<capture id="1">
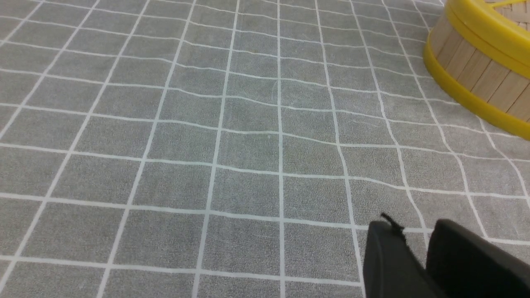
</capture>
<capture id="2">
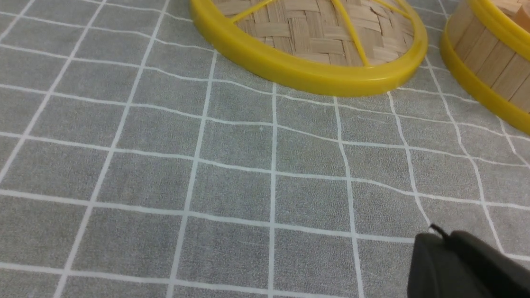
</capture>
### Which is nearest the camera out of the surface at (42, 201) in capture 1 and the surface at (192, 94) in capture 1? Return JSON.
{"answer": "surface at (42, 201) in capture 1"}

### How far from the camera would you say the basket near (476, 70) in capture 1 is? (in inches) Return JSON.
{"answer_in": 13.7}

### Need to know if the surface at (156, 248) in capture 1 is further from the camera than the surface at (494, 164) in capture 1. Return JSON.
{"answer": false}

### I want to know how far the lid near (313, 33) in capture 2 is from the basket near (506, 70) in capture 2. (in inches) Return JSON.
{"answer_in": 6.3}

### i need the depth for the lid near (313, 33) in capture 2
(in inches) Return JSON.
{"answer_in": 13.4}

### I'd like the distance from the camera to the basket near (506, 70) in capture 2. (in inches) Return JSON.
{"answer_in": 13.5}

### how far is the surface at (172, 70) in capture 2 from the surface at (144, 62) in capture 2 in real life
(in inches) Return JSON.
{"answer_in": 0.8}

